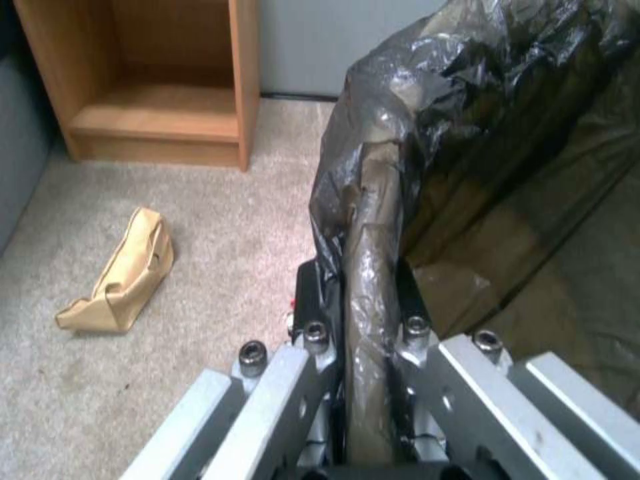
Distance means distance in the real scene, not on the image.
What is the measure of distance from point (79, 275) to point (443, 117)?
607 millimetres

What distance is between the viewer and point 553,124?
17.1cm

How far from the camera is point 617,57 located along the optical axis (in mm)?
162

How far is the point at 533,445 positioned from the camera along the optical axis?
0.210 ft

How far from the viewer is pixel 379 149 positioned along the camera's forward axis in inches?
4.84

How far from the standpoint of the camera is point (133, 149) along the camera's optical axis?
739 millimetres

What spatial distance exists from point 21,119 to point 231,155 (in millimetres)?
378

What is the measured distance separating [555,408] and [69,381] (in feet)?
1.753

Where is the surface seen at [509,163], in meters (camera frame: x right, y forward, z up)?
(0.100, 0.178, 0.033)

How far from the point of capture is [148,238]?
53.0 centimetres

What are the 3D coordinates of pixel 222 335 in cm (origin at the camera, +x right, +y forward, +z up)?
(-14.7, 49.4, -10.1)

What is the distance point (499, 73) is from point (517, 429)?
0.119 metres

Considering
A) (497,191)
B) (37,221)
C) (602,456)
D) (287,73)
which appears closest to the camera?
(602,456)

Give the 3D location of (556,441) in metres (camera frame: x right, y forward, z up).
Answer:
(0.046, 0.065, -0.029)

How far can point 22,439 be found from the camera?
387mm

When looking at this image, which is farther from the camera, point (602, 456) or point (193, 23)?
point (193, 23)

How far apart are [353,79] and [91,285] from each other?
21.82 inches

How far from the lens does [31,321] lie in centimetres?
47.9

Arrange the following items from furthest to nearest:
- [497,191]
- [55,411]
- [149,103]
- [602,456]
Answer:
[149,103]
[55,411]
[497,191]
[602,456]

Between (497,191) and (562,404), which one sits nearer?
(562,404)

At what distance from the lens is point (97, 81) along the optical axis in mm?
787

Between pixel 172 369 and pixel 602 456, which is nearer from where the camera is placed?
pixel 602 456

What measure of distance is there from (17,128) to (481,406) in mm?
806
